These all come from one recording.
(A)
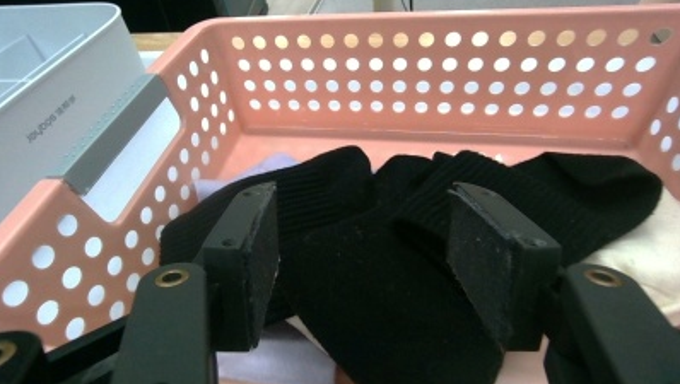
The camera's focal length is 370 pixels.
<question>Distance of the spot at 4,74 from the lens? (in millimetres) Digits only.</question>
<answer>314</answer>
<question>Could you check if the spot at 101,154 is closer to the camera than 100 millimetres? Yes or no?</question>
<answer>no</answer>
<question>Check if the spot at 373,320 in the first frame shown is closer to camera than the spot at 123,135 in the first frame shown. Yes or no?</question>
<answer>yes</answer>
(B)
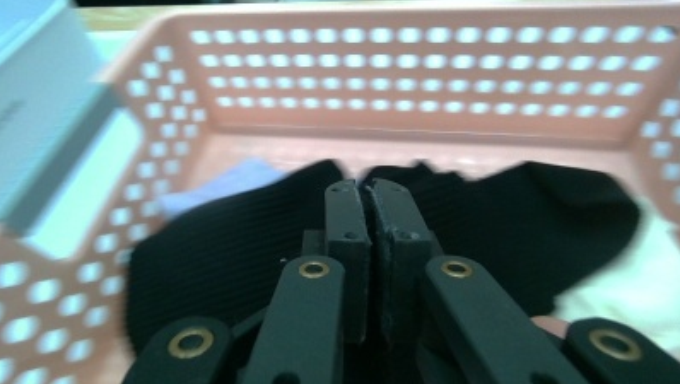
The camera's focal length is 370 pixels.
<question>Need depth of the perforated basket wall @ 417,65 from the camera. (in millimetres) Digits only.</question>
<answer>211</answer>
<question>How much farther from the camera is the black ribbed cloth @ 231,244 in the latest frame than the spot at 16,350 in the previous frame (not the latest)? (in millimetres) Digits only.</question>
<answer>108</answer>
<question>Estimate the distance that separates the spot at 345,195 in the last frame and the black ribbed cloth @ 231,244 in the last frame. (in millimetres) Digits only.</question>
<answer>81</answer>
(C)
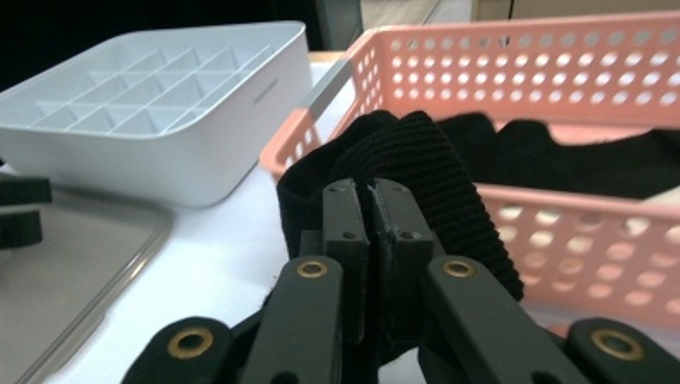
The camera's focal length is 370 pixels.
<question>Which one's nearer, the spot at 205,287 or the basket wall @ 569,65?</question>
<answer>spot at 205,287</answer>
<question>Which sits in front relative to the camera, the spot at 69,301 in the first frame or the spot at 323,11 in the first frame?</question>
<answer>spot at 69,301 in the first frame</answer>
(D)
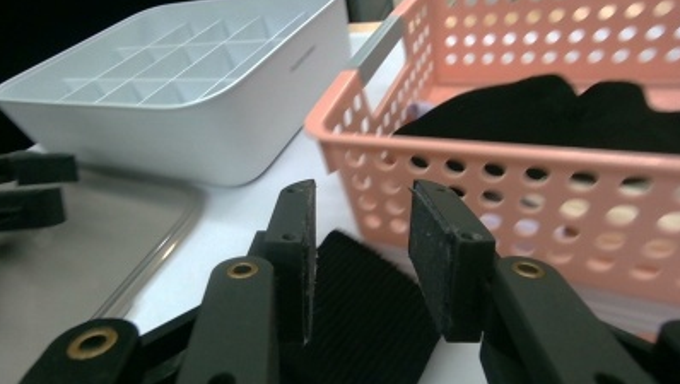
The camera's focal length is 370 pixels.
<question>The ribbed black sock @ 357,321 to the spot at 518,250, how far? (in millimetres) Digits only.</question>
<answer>81</answer>
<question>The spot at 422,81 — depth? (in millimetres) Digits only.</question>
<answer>306</answer>
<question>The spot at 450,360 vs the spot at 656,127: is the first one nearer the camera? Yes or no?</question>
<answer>yes</answer>
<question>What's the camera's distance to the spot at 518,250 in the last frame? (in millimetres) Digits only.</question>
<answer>172</answer>
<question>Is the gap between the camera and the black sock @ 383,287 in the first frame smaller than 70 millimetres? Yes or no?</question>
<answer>no</answer>
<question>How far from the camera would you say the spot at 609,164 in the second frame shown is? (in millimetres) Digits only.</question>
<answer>219</answer>
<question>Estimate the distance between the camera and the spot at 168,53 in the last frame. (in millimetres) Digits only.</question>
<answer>407</answer>
